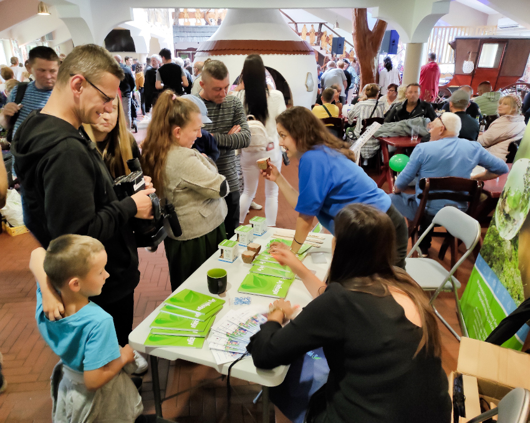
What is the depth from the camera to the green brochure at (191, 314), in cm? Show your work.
Edge pixels: (161, 308), (222, 308)
True span across the view ≈ 27.9 cm
Apparent span = 222 - 161 = 61 px
Focal length ≈ 370 px
Depth = focal length * true span / apparent span = 370 * 27.9 / 61 = 169.2 cm
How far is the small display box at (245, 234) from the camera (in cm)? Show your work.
Edge pixels: (244, 225), (244, 246)
True span across the view ≈ 13.2 cm
Apparent span = 246 - 225 = 21 px
Depth = focal length * true span / apparent span = 370 * 13.2 / 21 = 232.6 cm
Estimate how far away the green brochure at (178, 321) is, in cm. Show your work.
Edge pixels: (153, 320), (212, 323)
True span across the view ≈ 26.1 cm
Apparent span = sqrt((212 - 153)^2 + (323 - 320)^2) = 59 px
Depth = focal length * true span / apparent span = 370 * 26.1 / 59 = 163.7 cm
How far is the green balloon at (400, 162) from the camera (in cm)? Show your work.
Edge pixels: (388, 160), (408, 160)
True span across the view ≈ 26.0 cm
Apparent span = 408 - 388 = 20 px
Depth = focal length * true span / apparent span = 370 * 26.0 / 20 = 481.0 cm
